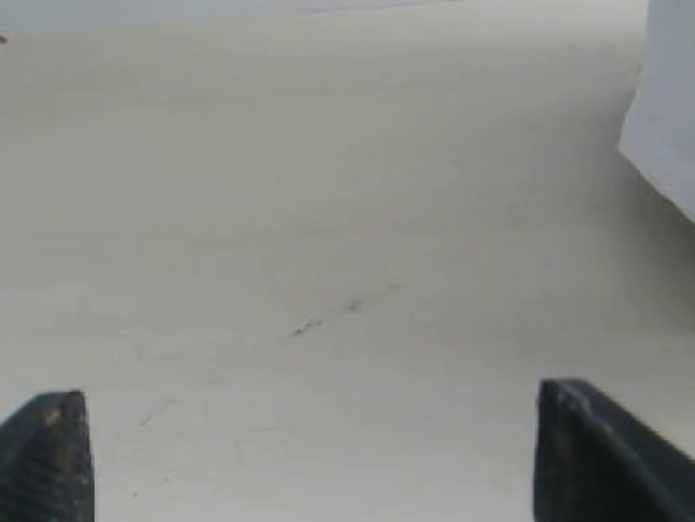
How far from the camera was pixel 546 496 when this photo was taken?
0.382ft

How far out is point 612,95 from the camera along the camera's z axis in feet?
1.760

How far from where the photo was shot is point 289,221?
1.482 feet

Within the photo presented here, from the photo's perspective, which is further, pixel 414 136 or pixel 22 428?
pixel 414 136

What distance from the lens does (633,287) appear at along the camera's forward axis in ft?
1.300

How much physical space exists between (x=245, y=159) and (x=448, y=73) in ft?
0.517

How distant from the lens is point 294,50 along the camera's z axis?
0.622m

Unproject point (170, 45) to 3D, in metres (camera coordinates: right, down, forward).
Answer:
(-0.132, -0.161, 0.643)

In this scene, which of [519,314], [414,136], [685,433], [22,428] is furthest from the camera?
[414,136]

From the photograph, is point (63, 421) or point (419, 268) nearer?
point (63, 421)

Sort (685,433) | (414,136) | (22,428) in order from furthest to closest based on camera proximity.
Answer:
(414,136), (685,433), (22,428)

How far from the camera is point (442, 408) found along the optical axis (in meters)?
0.346

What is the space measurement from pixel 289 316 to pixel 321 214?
0.266ft

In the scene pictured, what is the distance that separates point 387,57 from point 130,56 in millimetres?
190

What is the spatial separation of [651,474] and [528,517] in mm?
224

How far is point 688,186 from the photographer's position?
1.196 ft

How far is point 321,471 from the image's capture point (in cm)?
32.4

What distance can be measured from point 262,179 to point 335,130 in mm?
65

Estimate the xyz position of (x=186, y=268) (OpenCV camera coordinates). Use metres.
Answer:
(-0.079, 0.004, 0.425)

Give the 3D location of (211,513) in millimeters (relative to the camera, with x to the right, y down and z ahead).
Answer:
(-48, 89, 312)

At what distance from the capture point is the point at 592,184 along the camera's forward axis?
46.3 centimetres

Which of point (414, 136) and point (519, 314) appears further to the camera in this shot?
point (414, 136)
